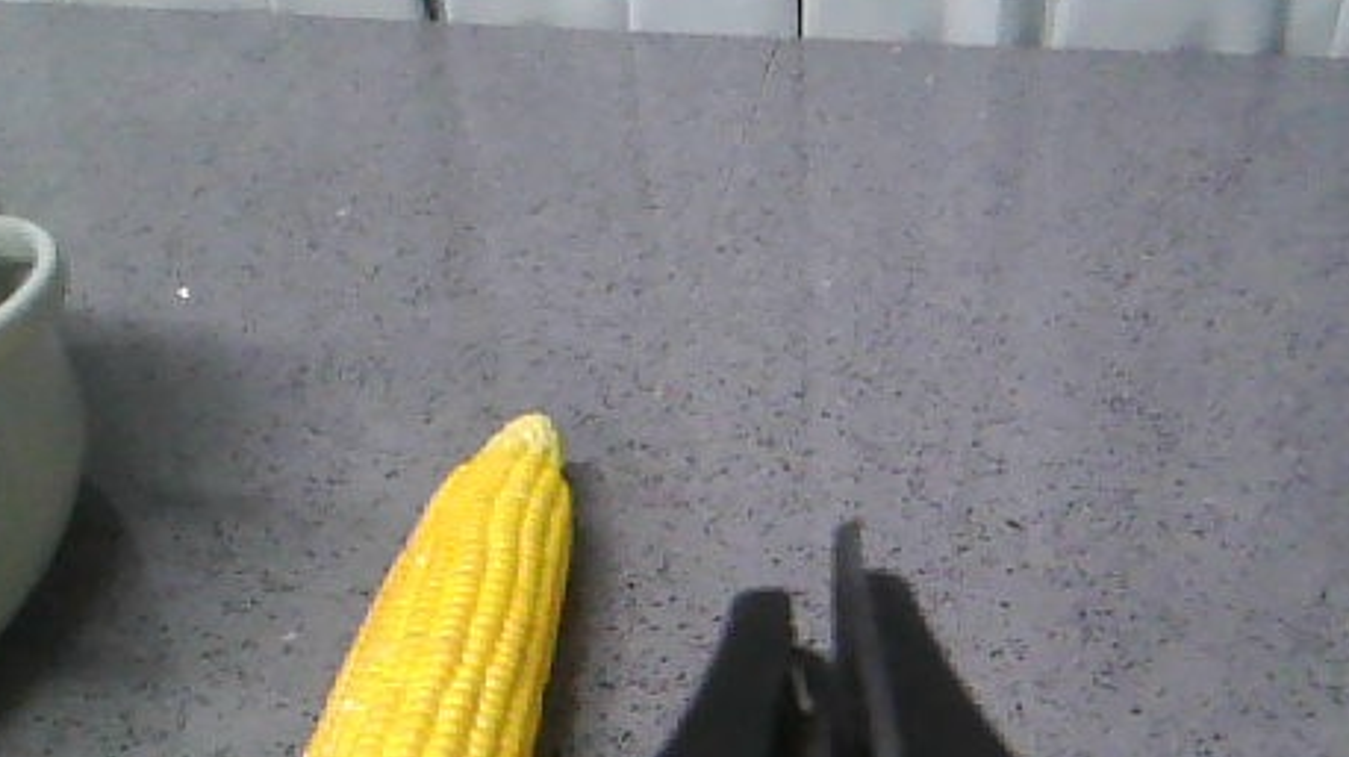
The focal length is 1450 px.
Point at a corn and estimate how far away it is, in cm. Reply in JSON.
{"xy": [422, 731], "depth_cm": 32.4}
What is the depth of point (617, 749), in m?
0.378
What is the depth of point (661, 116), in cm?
67.5
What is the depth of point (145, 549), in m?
0.441
